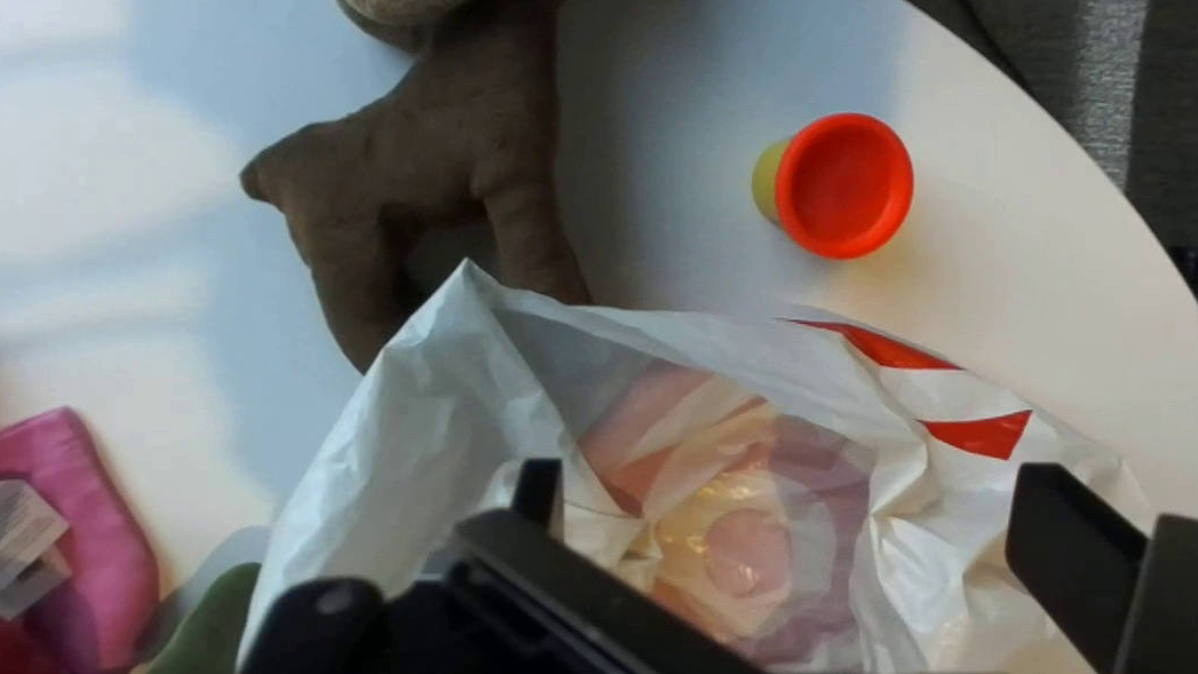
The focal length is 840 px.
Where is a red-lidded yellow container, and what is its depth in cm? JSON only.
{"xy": [836, 185], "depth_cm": 31.0}
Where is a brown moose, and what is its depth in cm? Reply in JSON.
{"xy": [445, 145], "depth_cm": 27.5}
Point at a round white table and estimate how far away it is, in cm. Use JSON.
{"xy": [1040, 231], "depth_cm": 38.2}
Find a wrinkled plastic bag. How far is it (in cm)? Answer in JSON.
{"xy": [428, 443], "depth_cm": 27.7}
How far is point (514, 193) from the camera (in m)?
0.278
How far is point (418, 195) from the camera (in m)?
0.282
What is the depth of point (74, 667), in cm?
33.8
